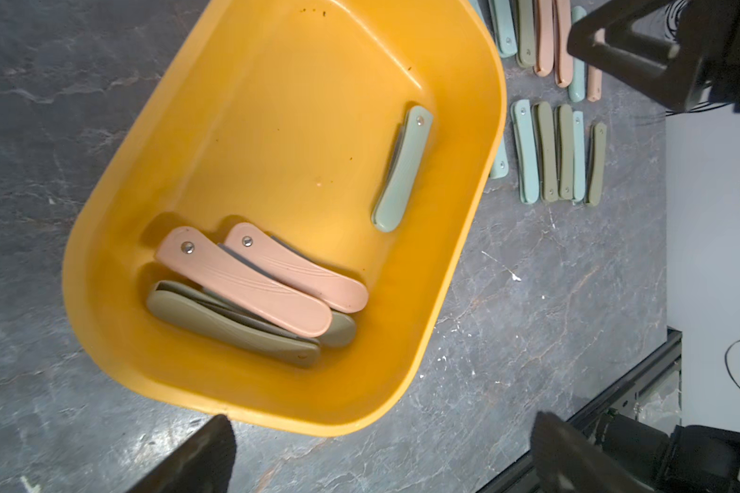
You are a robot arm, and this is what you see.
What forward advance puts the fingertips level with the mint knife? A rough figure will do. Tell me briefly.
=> 18 cm or so.
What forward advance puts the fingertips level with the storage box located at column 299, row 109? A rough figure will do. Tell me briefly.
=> 16 cm or so.
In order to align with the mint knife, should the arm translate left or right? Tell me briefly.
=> Right, as far as I can tell.
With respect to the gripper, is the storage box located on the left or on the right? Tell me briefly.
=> I'm going with left.
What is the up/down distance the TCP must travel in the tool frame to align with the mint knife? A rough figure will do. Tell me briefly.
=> Nudge it 3 cm up.
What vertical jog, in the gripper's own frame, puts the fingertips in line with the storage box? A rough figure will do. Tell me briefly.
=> 7 cm up relative to the gripper axis.
